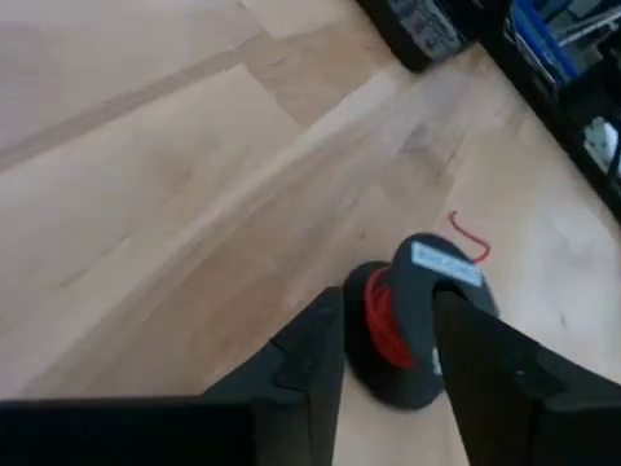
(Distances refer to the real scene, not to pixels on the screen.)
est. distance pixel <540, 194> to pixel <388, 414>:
11.1 inches.
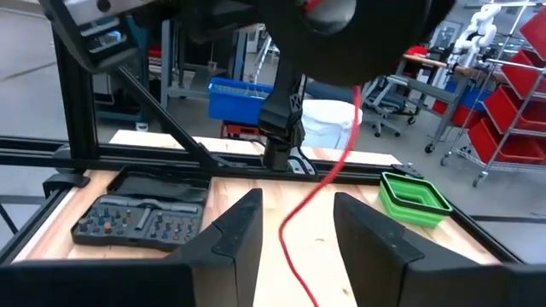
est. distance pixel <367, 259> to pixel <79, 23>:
6.1 inches.
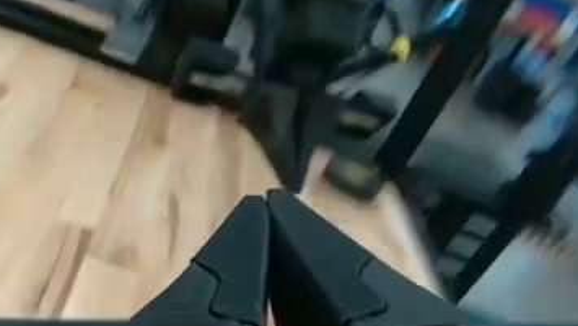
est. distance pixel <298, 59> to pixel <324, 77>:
1.0 inches.
